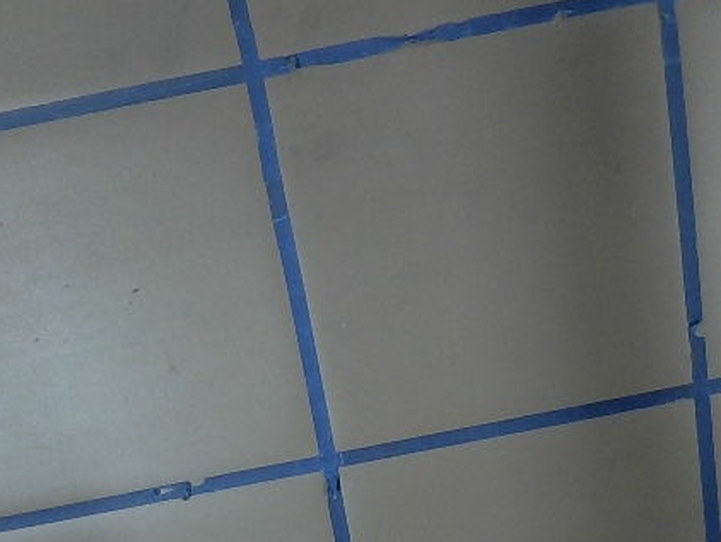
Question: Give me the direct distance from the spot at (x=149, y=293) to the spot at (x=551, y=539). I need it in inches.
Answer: Estimated: 11.9 inches.

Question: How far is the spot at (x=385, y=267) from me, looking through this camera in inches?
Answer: Around 18.9 inches.

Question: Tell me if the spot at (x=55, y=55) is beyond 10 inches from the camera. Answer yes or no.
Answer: Yes

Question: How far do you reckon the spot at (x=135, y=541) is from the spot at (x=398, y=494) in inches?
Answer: About 6.8 inches.

